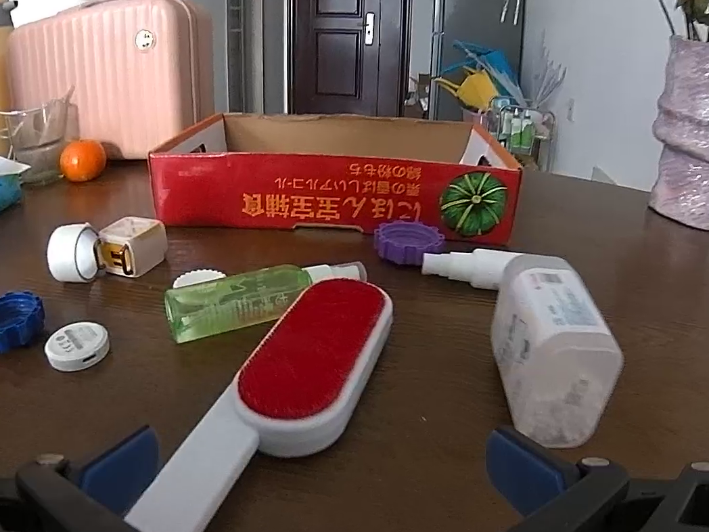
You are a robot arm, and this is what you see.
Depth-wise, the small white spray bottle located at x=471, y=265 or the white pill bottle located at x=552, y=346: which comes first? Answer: the white pill bottle
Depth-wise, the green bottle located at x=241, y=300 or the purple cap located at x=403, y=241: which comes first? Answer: the green bottle
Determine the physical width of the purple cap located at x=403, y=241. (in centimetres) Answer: Looks like 5.4 centimetres.
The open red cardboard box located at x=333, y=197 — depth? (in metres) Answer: The open red cardboard box located at x=333, y=197 sits about 0.418 metres away.
